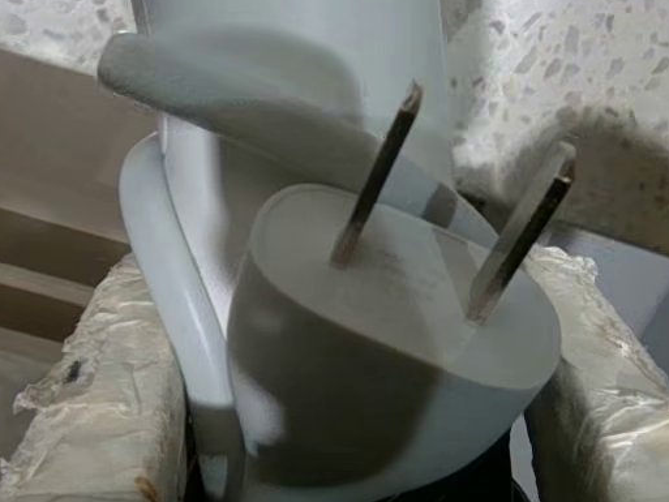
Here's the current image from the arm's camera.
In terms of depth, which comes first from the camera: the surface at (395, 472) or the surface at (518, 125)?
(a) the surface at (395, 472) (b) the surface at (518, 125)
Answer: (a) the surface at (395, 472)
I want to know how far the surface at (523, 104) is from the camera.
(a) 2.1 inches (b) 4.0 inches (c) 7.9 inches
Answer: (c) 7.9 inches
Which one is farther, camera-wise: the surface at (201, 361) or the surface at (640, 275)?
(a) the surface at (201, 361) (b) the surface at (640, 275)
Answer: (b) the surface at (640, 275)
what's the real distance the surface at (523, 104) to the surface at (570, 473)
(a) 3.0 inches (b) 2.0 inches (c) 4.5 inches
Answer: (c) 4.5 inches
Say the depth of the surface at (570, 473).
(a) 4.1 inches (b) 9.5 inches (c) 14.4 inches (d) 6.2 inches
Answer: (a) 4.1 inches
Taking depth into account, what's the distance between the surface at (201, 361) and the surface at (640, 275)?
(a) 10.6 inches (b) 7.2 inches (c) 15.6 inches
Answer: (c) 15.6 inches
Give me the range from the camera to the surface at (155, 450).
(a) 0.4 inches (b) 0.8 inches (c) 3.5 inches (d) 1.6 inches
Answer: (c) 3.5 inches
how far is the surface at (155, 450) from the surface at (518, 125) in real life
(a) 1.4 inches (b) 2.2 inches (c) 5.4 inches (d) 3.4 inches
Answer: (c) 5.4 inches
